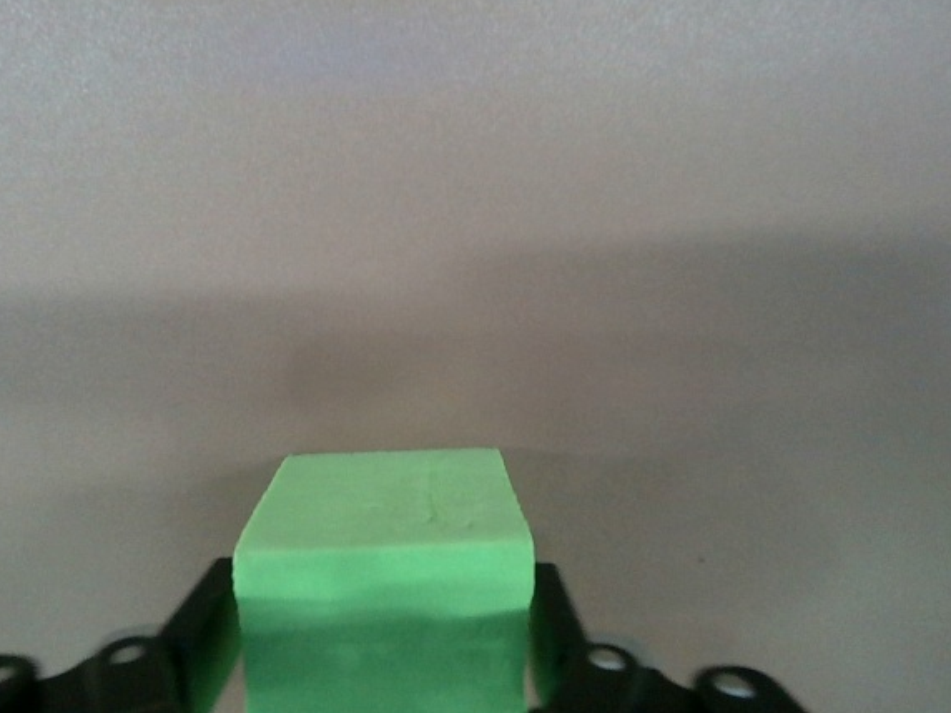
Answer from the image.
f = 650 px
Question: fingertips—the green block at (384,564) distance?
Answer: Around 0.046 meters.

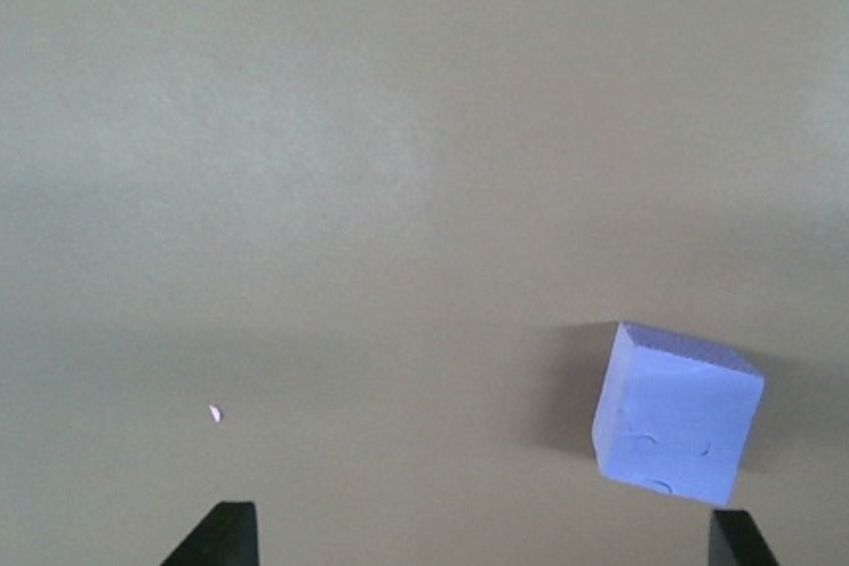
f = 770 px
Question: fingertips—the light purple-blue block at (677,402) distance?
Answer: Around 0.183 meters.

